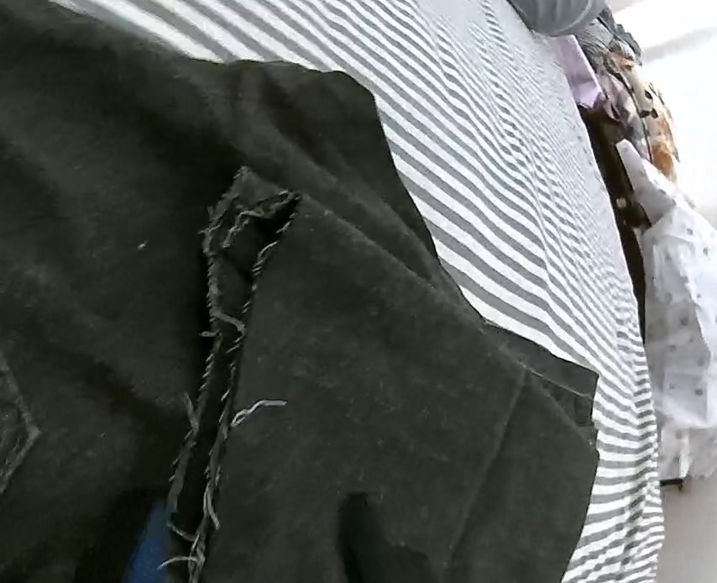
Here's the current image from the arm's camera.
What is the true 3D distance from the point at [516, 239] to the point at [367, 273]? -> About 25.7cm
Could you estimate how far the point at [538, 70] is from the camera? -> About 83.4cm
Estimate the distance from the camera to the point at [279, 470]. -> About 12.6cm
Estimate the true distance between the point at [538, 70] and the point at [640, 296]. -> About 123.6cm
